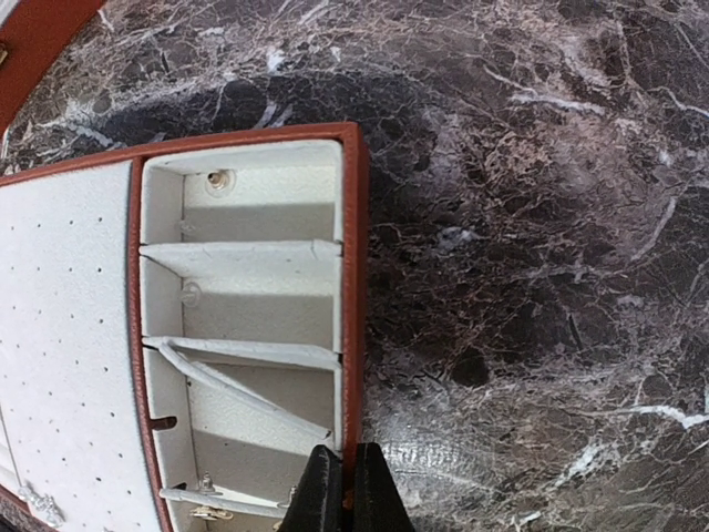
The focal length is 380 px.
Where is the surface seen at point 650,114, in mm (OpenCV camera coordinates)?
(150, -74, 134)

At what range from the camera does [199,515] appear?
0.323 feet

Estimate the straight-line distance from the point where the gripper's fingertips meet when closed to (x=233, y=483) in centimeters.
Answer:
3.8

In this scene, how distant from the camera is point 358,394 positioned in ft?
0.281

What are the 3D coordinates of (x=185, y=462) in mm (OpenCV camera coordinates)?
(-49, 60, 100)

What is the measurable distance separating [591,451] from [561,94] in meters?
0.166

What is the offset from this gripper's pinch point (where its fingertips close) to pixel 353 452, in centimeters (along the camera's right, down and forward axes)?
(0.2, -0.8, -1.0)

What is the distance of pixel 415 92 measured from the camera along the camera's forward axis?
15.4 centimetres

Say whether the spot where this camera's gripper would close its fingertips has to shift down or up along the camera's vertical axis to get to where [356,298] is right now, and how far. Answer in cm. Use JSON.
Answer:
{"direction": "up", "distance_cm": 4.5}

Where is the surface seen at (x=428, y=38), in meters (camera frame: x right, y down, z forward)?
(0.039, -0.107, 0.153)

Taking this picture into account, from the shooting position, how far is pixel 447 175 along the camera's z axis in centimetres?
15.2

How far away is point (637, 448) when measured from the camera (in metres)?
0.133

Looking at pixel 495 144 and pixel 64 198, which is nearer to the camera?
pixel 64 198

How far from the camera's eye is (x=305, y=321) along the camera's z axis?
9.7 centimetres

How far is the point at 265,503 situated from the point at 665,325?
183 mm

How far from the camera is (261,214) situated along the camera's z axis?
9.6cm

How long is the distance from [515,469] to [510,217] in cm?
11.3

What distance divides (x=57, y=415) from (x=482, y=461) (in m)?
0.173

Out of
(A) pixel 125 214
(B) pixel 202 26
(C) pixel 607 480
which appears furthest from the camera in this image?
(B) pixel 202 26

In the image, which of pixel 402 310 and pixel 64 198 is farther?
pixel 402 310

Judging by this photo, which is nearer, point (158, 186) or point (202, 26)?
point (158, 186)

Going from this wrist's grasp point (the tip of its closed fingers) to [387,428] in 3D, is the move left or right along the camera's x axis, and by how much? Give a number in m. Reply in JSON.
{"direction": "right", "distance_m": 0.018}

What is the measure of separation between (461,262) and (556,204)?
0.163ft

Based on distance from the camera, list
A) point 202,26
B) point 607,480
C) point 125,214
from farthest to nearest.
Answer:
point 202,26, point 607,480, point 125,214

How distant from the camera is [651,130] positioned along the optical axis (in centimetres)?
13.4

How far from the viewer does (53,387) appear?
0.325ft

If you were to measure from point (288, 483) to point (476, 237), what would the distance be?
0.115 metres
